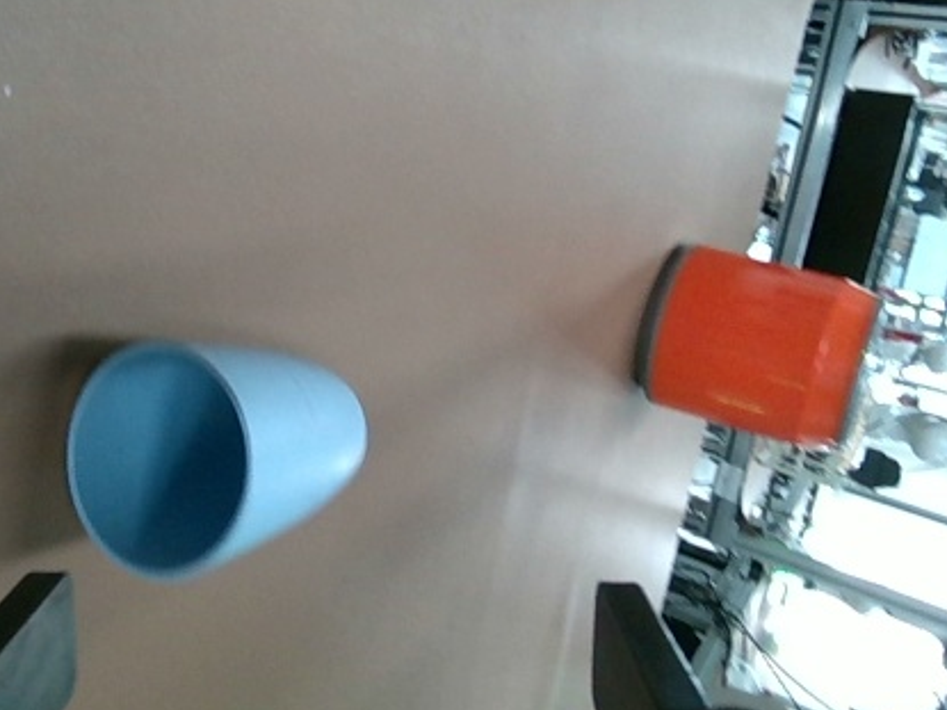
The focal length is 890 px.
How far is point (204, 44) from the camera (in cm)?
31.8
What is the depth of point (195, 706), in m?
0.412
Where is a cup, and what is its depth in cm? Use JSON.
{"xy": [208, 450], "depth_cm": 35.3}
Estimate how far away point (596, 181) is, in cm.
69.7
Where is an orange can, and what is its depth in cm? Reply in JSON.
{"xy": [751, 343], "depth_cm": 85.2}
